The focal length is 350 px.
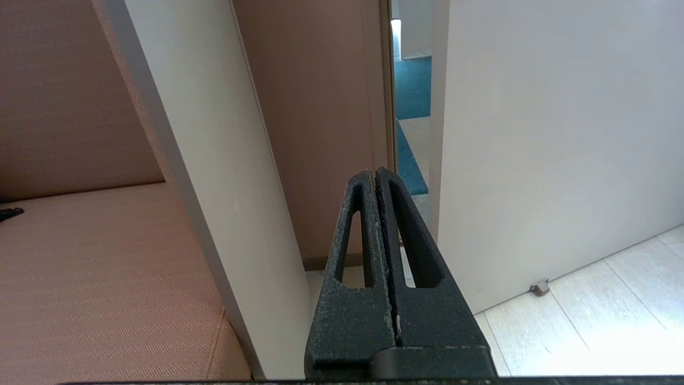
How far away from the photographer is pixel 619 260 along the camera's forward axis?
938 millimetres

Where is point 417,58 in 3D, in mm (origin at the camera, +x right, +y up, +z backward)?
(538, 1005, -2523)

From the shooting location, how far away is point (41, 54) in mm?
646

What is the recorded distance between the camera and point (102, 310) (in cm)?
50.6

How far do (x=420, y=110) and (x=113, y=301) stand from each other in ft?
5.768

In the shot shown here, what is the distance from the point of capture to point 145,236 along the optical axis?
0.642 m

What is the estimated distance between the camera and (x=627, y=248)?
96.0 cm

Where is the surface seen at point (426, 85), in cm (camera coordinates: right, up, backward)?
(52.1, 69.3, -216.5)

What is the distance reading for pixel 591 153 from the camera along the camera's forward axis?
2.282 feet

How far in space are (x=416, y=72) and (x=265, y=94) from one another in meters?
1.755

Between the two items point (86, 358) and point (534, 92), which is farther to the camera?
point (534, 92)

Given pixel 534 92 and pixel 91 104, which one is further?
pixel 91 104

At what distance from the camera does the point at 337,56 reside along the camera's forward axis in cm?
78.5

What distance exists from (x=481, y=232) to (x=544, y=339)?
32.5cm

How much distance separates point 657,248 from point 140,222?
1.286 metres

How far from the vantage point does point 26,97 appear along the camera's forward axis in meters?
0.691

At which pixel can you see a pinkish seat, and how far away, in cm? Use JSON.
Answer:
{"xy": [96, 277], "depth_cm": 56.7}

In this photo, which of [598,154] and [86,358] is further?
[598,154]
